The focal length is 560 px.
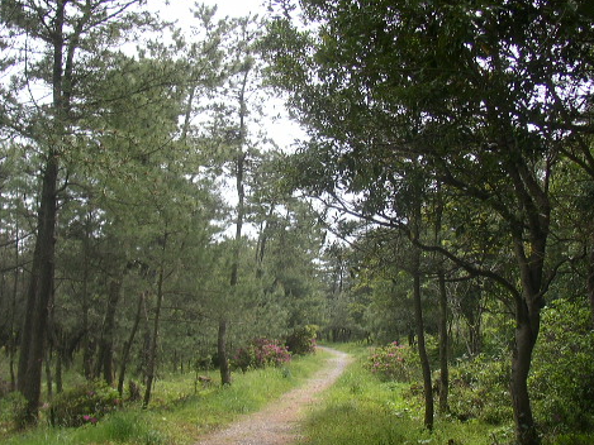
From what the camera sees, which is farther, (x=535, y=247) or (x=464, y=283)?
(x=464, y=283)

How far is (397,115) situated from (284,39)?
1875mm

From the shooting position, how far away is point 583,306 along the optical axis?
33.2 feet

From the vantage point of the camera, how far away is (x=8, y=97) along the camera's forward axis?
21.9 ft

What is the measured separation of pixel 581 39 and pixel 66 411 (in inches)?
432

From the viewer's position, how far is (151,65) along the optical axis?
33.6 ft

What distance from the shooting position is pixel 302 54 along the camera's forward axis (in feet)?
22.4

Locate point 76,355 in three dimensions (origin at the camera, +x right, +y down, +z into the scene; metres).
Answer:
(-12.04, 7.30, 29.72)

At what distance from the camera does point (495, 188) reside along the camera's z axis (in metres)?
6.12

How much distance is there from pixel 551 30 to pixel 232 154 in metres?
10.0

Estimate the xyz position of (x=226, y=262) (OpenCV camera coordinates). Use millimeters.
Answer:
(-2021, 1132, 15698)

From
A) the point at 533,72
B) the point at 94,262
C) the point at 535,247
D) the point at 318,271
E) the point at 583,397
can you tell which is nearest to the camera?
the point at 533,72

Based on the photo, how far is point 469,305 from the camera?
10.8 meters

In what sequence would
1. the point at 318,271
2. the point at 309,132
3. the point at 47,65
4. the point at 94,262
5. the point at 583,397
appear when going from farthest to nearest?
the point at 318,271
the point at 94,262
the point at 47,65
the point at 583,397
the point at 309,132

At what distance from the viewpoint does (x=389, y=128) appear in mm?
5945

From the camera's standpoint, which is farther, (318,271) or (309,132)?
(318,271)

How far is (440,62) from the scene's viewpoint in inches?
189

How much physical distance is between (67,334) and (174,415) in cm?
1686

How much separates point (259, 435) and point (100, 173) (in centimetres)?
614

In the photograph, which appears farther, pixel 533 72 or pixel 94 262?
pixel 94 262

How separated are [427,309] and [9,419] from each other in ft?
36.4

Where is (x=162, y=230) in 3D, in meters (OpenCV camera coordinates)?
(-3.15, 0.19, 12.89)

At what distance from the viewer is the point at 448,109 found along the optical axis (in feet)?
17.8
